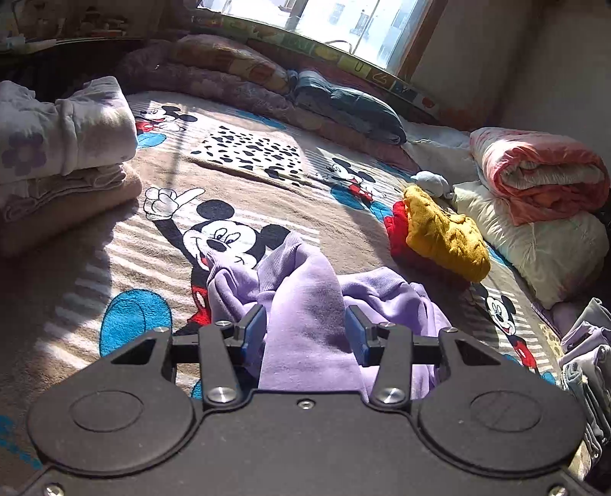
depth from camera for the surface at <128, 144>
Options: 252cm | 122cm | 59cm | 29cm
=> 29cm
How far does the surface at <70, 208> lie from the point of view of this shot?
Options: 3cm | 13cm | 26cm | 7cm
=> 26cm
Which would the camera see as farther away: the surface at <160, 137> or the surface at <147, 369>?
Options: the surface at <160, 137> | the surface at <147, 369>
=> the surface at <160, 137>
What's the camera depth reading for the surface at <95, 95>?
Options: 12cm | 27cm | 3cm | 6cm
=> 27cm
